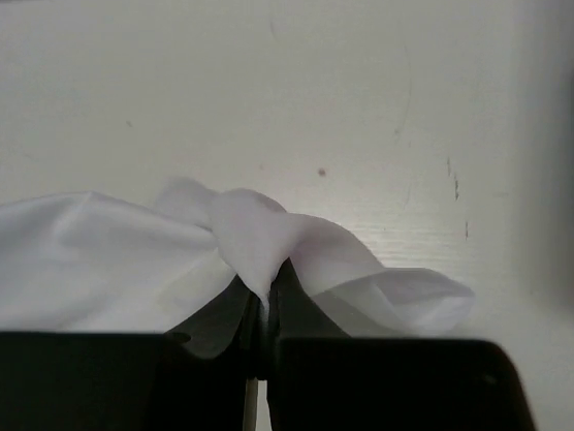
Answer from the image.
<question>the surface at (202, 338) vs the surface at (149, 176), which is further away</question>
<answer>surface at (149, 176)</answer>
<question>the surface at (120, 165) vs the surface at (561, 235), which is further away</question>
<answer>surface at (120, 165)</answer>
<question>distance camera the surface at (265, 64)
Report lengths in m. Roughly is fine. Digits only.</question>
<answer>0.39</answer>
<question>Tell me the distance from the viewpoint to the surface at (438, 97). Report lengths in m. Roughly is fine. Digits only.</question>
<answer>0.35</answer>
<question>How much distance separates the camera from the surface at (439, 51)? Report lengths in m. Roughly is fine. Digits only.</question>
<answer>0.36</answer>
<question>need distance the surface at (439, 51) to the surface at (202, 338)
Report lengths in m. Roughly is fine. Digits only.</question>
<answer>0.36</answer>
